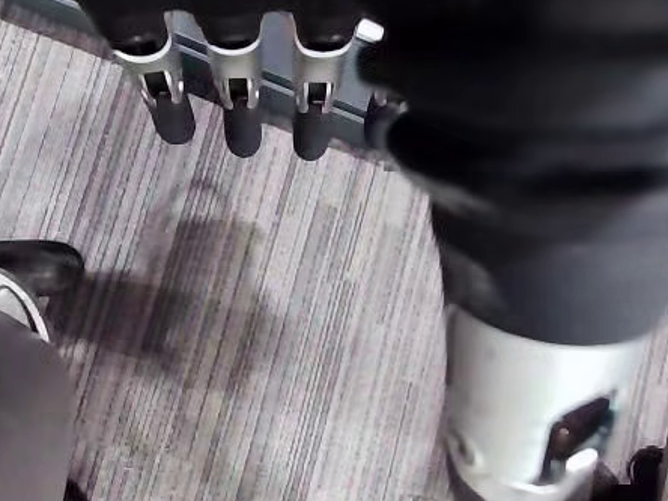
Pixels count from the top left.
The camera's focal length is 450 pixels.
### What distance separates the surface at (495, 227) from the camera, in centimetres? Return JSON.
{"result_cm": 7.0}

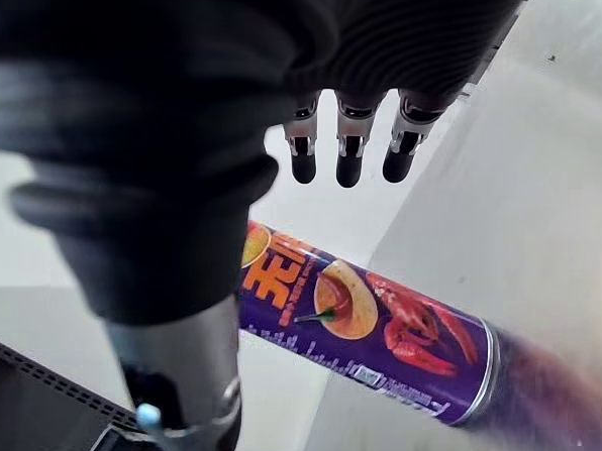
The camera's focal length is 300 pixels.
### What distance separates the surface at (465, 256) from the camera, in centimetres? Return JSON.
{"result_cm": 27.2}

